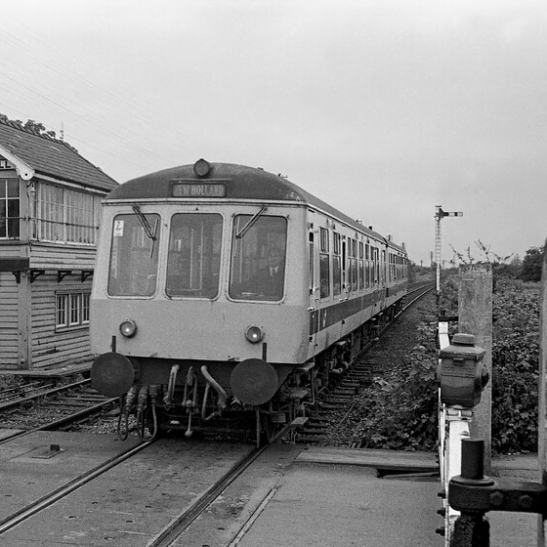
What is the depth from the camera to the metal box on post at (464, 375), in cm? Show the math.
Edges: (464, 333), (464, 408)
Physical span across the view ~ 34.8 cm
Apparent span = 408 - 333 = 75 px
Focal length ~ 910 px
Depth = focal length * physical span / apparent span = 910 * 34.8 / 75 = 422.2 cm
